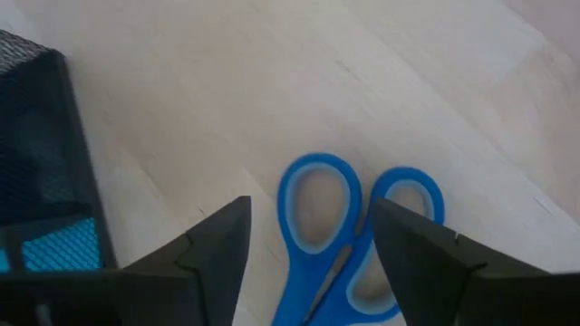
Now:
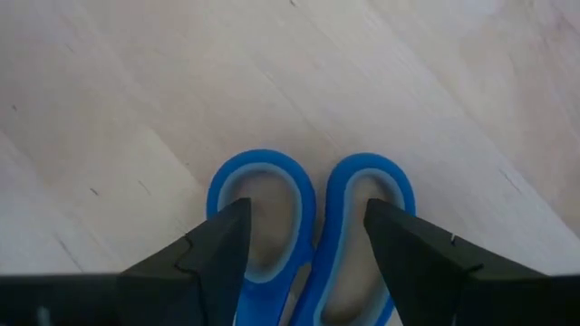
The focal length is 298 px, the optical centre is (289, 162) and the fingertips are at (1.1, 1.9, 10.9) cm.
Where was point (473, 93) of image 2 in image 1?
[503, 132]
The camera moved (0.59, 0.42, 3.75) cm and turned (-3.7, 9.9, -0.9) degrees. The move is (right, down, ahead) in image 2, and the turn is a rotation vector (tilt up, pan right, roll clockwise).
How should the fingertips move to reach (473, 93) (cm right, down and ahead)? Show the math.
In image 1: (503, 132)
Lens distortion: small
Corrected for the turn = (503, 132) rotated by (3.7, -9.9, 0.9) degrees = (435, 119)
Parallax in x = 435 - 473 = -38 px
Pixels from centre = 435 - 289 = 146 px
Depth = (focal length × move right - pixels from centre × move ahead) / parallax = (298 × 0.59 - 146 × 3.75) / (-38) = (175.82 - 547.5) / (-38) = -371.68 / (-38) = 9.8 cm
Right of the camera = (x - centre x) × depth / focal length = (473 - 289) × 9.8 / 298 = 6.1 cm
Down from the camera = (y - centre y) × depth / focal length = (93 - 162) × 9.8 / 298 = -2.3 cm
From the fingertips = (right, down, depth) - fingertips = (6.1, -2.3, 9.8) - (1.1, 1.9, 10.9) = (5.0, -4.2, -1.1) cm
Between the fingers? no
